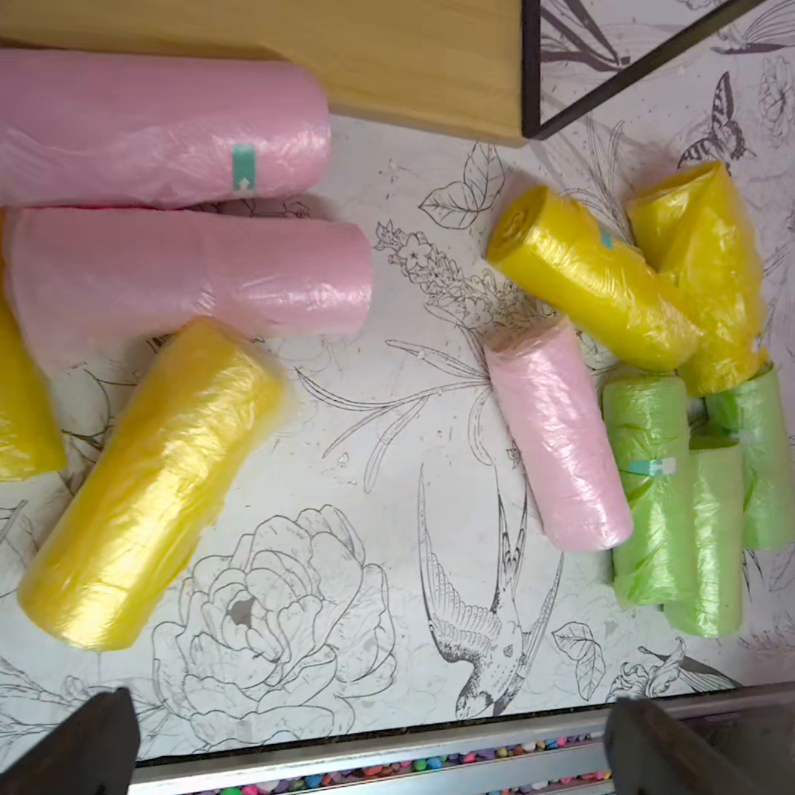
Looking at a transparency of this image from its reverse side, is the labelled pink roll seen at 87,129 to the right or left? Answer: Right
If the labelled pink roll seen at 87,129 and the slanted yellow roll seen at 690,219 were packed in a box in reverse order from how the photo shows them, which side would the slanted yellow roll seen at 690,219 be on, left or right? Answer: Left
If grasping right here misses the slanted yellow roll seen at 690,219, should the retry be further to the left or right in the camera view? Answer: Right
